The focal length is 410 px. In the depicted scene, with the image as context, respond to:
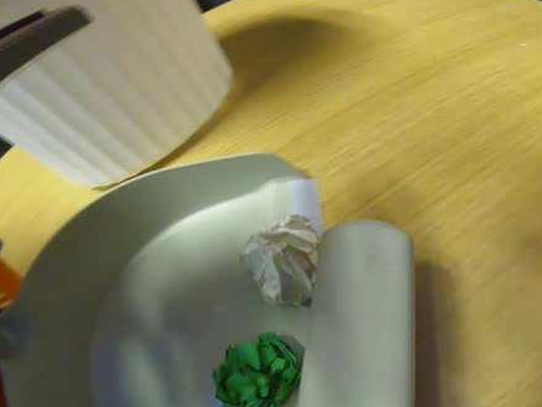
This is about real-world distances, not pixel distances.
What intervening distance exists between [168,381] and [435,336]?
134 mm

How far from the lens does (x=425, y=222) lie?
19.5cm

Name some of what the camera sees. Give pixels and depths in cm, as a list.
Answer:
- broom (348, 388): 9.8 cm

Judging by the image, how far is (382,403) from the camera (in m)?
0.094

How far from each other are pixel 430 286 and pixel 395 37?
0.266 meters

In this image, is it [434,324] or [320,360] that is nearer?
[320,360]

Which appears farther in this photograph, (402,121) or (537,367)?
(402,121)

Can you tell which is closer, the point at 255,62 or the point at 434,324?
the point at 434,324

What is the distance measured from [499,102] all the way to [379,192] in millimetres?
120

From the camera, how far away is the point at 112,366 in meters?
0.190

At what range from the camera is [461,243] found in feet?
0.595

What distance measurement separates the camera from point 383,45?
317mm

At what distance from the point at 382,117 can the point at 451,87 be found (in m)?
0.062

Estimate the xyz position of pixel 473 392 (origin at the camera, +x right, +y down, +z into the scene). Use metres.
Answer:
(0.087, 0.088, 0.136)

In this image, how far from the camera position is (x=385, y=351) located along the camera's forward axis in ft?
0.343

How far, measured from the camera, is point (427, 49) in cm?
29.7

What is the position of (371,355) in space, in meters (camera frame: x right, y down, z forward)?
(0.029, 0.049, 0.104)

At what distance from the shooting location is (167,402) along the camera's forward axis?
0.170 m
